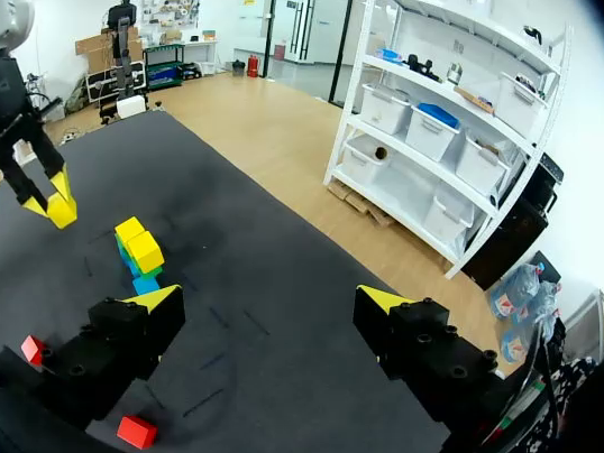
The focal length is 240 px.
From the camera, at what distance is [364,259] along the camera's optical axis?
130.8 cm

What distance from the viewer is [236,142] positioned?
1904mm

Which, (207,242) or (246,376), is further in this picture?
(207,242)

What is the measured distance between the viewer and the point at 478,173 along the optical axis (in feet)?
3.147

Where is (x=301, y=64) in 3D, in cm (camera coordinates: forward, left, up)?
(304.5, -5.0, 248.6)

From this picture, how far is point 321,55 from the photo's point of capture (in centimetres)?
275.3

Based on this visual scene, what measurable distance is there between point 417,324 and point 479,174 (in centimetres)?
129.3

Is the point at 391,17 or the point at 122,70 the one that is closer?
the point at 391,17

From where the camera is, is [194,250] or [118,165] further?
[118,165]

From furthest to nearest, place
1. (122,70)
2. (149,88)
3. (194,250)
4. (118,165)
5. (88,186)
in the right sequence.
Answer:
1. (149,88)
2. (122,70)
3. (118,165)
4. (88,186)
5. (194,250)

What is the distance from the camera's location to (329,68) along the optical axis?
2806 mm

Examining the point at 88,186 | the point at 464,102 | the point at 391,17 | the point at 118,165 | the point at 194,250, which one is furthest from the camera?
the point at 391,17

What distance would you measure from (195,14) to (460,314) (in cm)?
480.0

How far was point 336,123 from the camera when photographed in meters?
2.554

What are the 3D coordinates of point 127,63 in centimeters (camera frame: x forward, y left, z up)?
(128.6, 151.7, 143.0)

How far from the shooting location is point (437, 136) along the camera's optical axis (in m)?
1.028

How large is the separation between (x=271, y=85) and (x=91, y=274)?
146.78 inches

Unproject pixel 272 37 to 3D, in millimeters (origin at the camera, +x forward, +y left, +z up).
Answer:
(3012, 414, 3141)

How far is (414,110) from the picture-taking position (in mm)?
1034

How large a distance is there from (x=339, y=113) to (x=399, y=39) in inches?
65.88

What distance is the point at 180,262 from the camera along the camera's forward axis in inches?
12.02

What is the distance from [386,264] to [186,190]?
1.183m

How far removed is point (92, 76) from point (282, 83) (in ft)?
9.499
